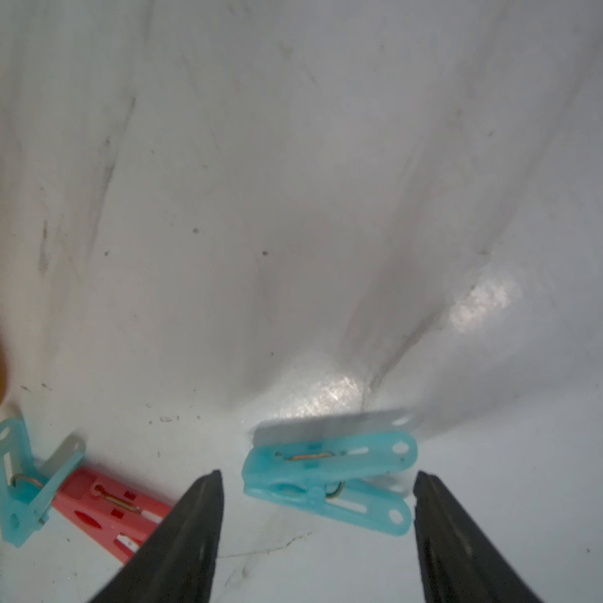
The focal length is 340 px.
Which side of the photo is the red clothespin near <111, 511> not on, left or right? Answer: right
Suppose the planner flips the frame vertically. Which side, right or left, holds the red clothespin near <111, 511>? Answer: left
